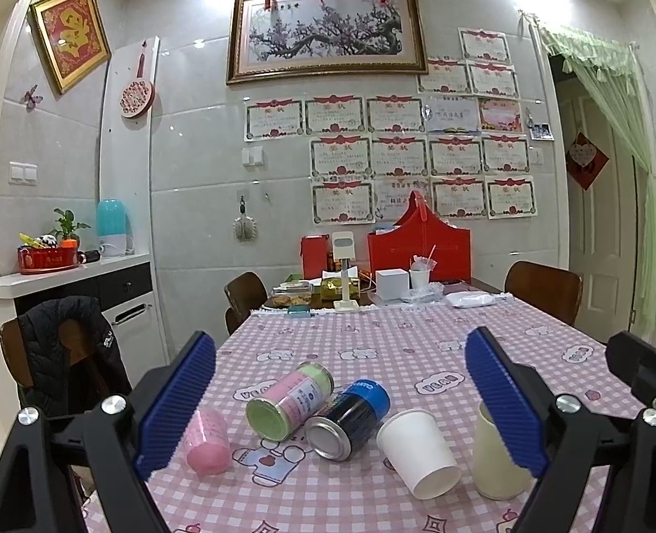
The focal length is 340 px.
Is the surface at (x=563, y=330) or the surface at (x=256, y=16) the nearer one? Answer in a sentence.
Comparing the surface at (x=563, y=330) and the surface at (x=256, y=16), the smaller distance from the camera belongs to the surface at (x=563, y=330).
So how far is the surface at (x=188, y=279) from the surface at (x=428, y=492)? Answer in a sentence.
The segment joining the surface at (x=188, y=279) and the surface at (x=428, y=492) has a length of 155.5cm.
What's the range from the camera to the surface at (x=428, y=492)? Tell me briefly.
Measured from the camera, the surface at (x=428, y=492) is 28.0cm away.
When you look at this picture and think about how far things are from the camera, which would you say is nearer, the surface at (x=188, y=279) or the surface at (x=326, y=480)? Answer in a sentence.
Out of the surface at (x=188, y=279) and the surface at (x=326, y=480), closest to the camera is the surface at (x=326, y=480).
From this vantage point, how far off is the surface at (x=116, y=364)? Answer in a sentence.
Seen from the camera, the surface at (x=116, y=364) lies at a depth of 95.9cm.
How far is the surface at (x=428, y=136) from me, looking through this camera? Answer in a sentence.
From the viewpoint of this photo, the surface at (x=428, y=136) is 145.6cm away.
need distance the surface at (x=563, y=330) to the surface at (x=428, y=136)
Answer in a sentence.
The segment joining the surface at (x=563, y=330) and the surface at (x=428, y=136) has a length of 111.0cm.
